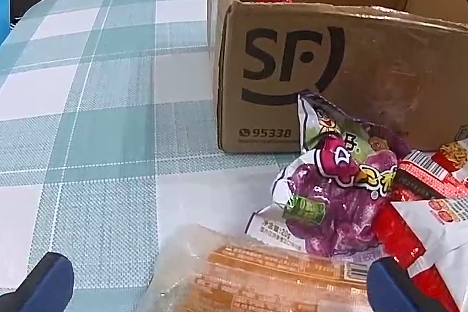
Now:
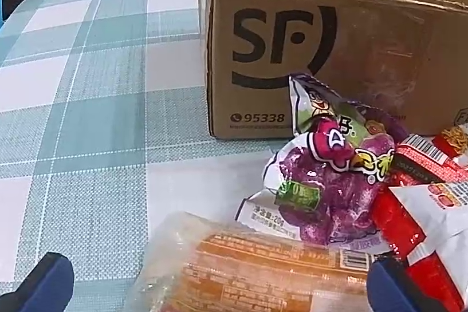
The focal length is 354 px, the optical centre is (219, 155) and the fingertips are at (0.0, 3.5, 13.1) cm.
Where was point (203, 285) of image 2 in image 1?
[214, 294]
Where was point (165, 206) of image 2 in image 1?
[176, 218]
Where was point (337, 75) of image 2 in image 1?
[343, 93]
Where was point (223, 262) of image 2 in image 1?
[233, 273]
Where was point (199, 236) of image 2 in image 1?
[209, 248]
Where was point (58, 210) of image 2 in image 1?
[70, 219]
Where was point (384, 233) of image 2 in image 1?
[385, 246]
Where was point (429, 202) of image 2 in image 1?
[429, 217]
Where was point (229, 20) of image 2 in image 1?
[242, 39]
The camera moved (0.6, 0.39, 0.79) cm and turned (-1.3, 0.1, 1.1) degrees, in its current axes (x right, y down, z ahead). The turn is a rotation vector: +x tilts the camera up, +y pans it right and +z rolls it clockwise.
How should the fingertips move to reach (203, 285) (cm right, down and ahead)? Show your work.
Same point in image 1: (214, 294)
Lens distortion: small
Without the rotation = (214, 294) rotated by (1.3, -0.1, -1.1) degrees = (216, 285)
Disparity in x = 216 - 203 = 13 px
Pixels from centre = 216 - 219 = -3 px
Depth = (focal length · move right - pixels from centre · move ahead) / disparity = (354 · 0.6 - (-3) · 0.79) / 13 = (212.4 - (-2.37)) / 13 = 214.77 / 13 = 16.5 cm
Right of the camera ≈ -0.8 cm
Down from the camera ≈ 6.4 cm
Offset = (right, down, depth) - fingertips = (-0.8, 6.4, 16.5) - (0.0, 3.5, 13.1) = (-0.8, 2.9, 3.4) cm
Between the fingers? no
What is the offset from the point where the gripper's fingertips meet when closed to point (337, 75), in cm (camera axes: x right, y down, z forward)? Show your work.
Same point in image 1: (343, 93)
Lens distortion: small
Without the rotation = (343, 93) rotated by (1.3, -0.1, -1.1) degrees = (342, 82)
Disparity in y = 82 - 75 = 7 px, too small to triangulate
Depth by eye ≈ 22.7 cm
Right of the camera ≈ 8.0 cm
Down from the camera ≈ -5.5 cm
Offset = (right, down, depth) - fingertips = (8.0, -5.5, 22.7) - (0.0, 3.5, 13.1) = (8.0, -9.0, 9.6) cm
Between the fingers? no
